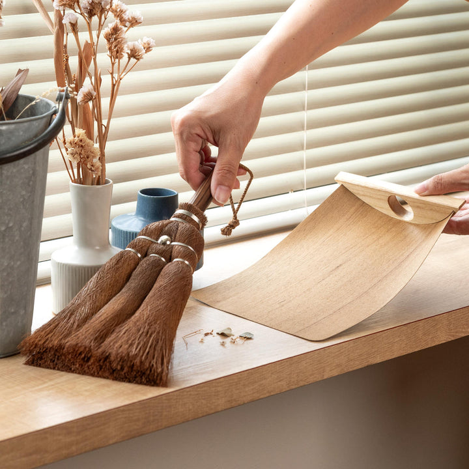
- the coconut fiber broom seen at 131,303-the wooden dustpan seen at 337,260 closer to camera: the coconut fiber broom
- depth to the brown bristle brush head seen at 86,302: 5 ft
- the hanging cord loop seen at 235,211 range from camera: 5 ft
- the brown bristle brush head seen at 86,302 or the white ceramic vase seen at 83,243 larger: the brown bristle brush head
